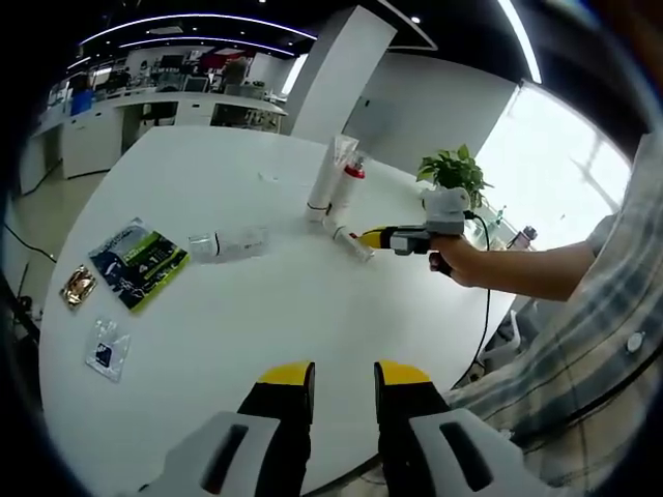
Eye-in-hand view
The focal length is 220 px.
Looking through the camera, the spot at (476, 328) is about 408 millimeters away.
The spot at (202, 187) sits 371 millimeters from the camera.
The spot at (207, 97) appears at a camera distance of 1531 millimeters.
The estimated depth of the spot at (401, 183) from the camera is 1097 millimeters.
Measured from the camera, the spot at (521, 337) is 823 millimeters away.
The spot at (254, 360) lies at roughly 200 millimeters from the camera.
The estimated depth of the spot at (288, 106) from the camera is 2349 millimeters.
